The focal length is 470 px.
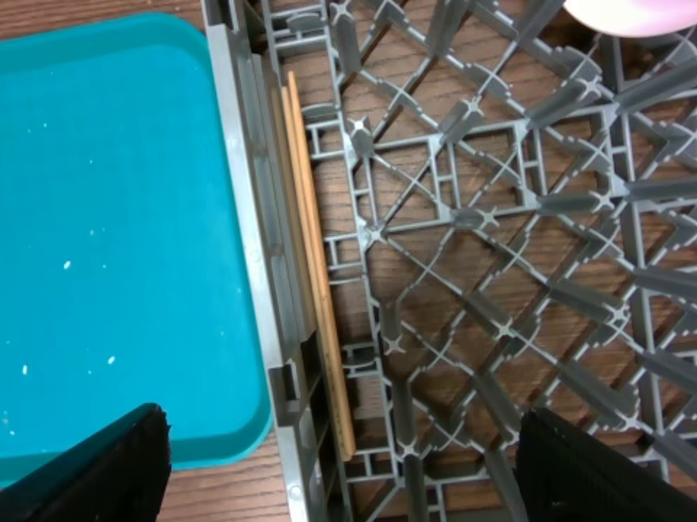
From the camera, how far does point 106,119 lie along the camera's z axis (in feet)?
1.048

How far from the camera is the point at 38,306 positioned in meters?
0.333

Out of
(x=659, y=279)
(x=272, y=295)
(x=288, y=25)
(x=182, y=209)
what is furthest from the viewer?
(x=182, y=209)

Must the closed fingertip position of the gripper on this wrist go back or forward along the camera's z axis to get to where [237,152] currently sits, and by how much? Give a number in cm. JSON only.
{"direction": "forward", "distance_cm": 12.1}

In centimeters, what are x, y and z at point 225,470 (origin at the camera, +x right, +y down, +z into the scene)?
(-8.9, 15.1, 33.8)

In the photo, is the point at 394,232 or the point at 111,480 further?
the point at 394,232

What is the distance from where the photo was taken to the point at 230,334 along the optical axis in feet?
1.069

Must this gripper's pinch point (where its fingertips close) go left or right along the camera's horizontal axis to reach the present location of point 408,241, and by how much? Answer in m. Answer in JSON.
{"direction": "right", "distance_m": 0.040}

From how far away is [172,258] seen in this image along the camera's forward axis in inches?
12.75

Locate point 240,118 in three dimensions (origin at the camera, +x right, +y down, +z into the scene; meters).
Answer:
(-0.050, -0.066, 0.215)

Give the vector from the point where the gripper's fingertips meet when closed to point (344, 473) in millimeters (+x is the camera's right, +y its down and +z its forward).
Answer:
(-1, 105, 214)

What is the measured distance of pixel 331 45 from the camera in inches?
11.59

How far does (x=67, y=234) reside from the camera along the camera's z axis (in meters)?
0.327

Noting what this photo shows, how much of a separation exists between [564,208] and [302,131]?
0.510ft

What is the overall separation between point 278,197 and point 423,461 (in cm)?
20.2

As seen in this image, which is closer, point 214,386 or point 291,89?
point 291,89

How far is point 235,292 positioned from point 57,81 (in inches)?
7.53

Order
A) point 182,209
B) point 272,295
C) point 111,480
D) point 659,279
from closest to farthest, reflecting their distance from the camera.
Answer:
point 111,480
point 272,295
point 659,279
point 182,209

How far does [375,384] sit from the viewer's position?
31.4 cm

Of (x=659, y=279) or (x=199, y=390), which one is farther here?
(x=199, y=390)

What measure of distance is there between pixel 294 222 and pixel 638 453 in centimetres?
26.0

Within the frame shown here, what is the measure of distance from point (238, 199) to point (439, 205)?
0.433ft

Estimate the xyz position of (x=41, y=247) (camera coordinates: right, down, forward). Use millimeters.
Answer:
(-218, -10, 329)

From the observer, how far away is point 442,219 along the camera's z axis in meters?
0.294

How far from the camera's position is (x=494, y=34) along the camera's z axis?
0.293 metres

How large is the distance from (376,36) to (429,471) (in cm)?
28.5

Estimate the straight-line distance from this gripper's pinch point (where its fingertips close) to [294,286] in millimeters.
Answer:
162
